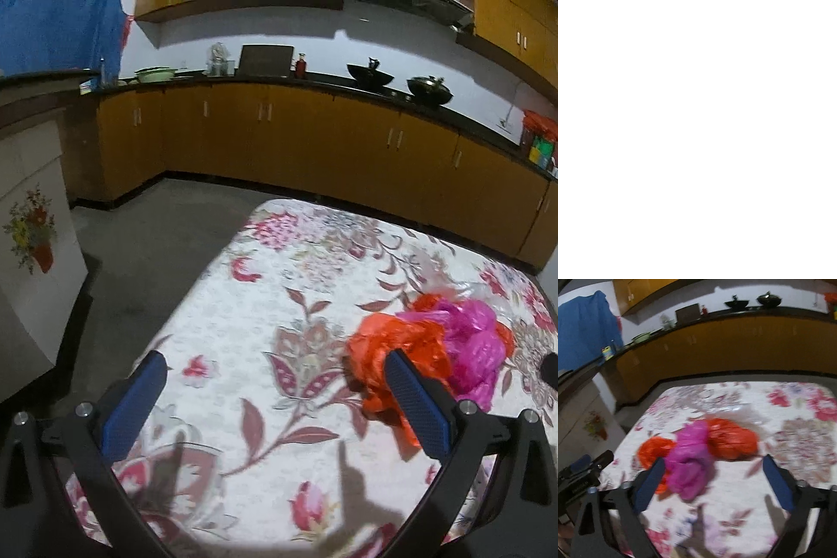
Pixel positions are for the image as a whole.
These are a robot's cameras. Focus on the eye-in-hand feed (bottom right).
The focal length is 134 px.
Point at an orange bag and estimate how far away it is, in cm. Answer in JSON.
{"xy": [732, 442], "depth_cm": 19.3}
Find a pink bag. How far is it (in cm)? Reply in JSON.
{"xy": [690, 464], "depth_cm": 15.9}
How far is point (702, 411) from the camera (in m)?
0.320
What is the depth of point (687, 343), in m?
1.419
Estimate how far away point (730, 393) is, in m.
0.346
